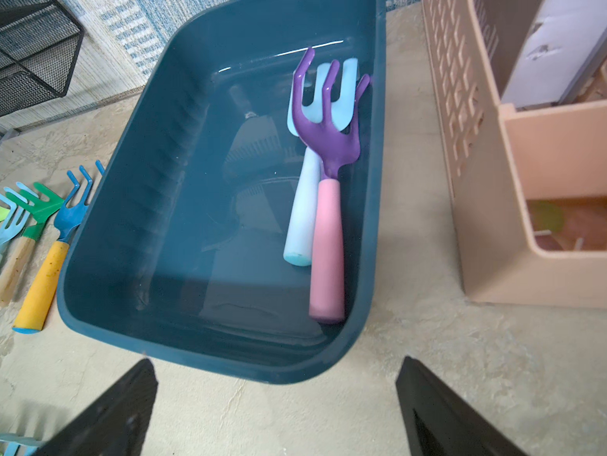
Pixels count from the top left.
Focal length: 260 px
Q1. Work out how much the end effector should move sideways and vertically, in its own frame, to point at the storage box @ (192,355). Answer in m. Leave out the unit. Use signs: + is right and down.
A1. (-0.049, 0.037)

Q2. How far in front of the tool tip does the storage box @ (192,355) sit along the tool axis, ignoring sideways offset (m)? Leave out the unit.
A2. 0.041

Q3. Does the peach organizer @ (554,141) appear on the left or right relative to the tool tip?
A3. right

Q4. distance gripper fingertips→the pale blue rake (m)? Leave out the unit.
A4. 0.145

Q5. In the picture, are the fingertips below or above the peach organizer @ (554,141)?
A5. below

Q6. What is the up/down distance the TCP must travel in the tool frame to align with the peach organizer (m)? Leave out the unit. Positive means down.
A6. -0.067

